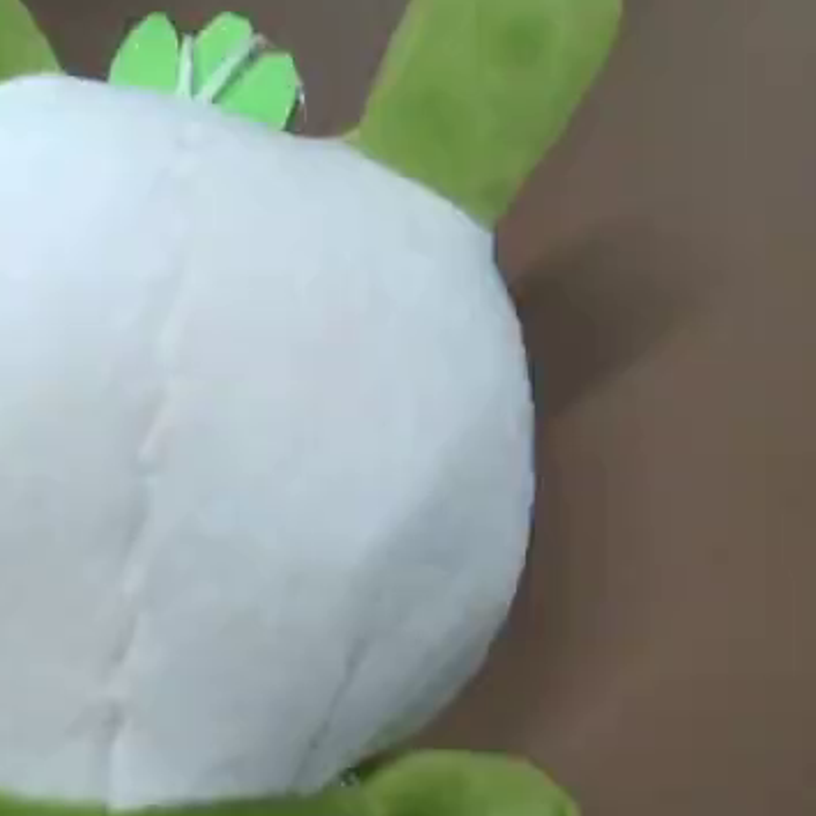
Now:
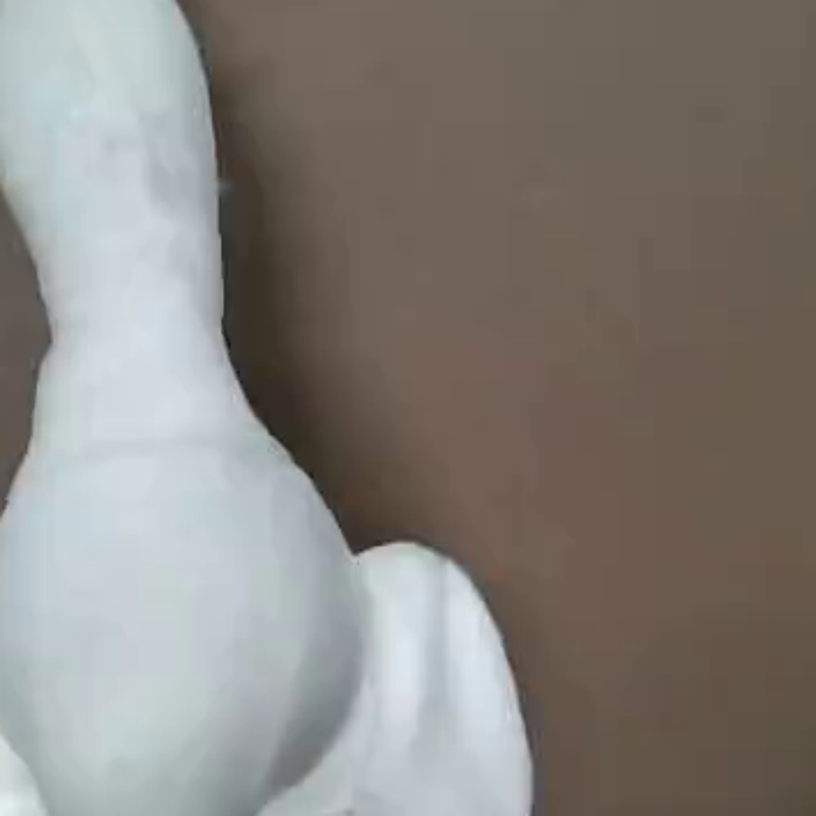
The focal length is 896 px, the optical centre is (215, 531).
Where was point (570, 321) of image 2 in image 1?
out of view
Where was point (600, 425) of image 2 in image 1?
out of view
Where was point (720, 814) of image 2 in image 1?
out of view
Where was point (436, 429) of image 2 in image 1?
out of view
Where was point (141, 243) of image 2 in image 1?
out of view
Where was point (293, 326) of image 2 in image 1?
out of view
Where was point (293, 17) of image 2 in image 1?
out of view
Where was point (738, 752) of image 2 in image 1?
out of view
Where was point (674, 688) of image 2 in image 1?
out of view
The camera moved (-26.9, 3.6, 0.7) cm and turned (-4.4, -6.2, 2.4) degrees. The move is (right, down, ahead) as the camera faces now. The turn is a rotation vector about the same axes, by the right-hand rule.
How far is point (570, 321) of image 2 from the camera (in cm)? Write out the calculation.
Match in image 1: out of view, so can't triangulate
Depth: about 21.1 cm
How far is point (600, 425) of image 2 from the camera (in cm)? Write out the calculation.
Match in image 1: out of view, so can't triangulate
Depth: about 21.2 cm
